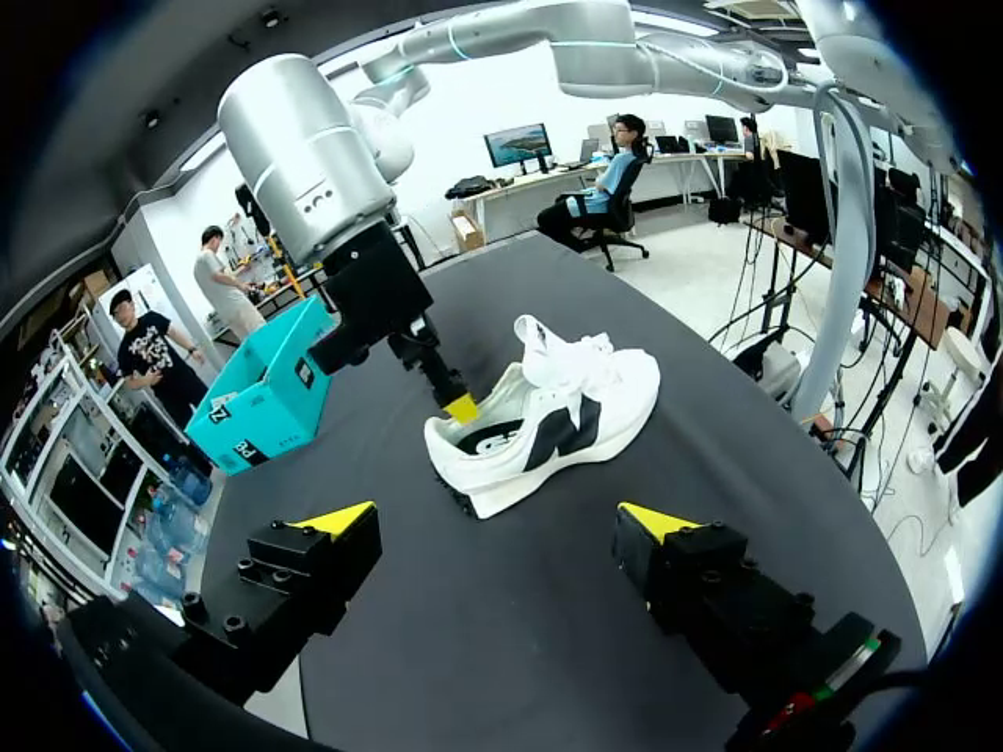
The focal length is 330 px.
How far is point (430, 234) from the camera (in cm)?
299.5
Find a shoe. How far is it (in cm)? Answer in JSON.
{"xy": [569, 406], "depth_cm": 32.9}
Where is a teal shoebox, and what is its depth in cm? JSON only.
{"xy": [259, 411], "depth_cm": 47.9}
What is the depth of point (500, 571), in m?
0.295
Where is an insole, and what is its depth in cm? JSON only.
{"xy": [486, 439], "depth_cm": 36.7}
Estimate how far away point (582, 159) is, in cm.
257.4
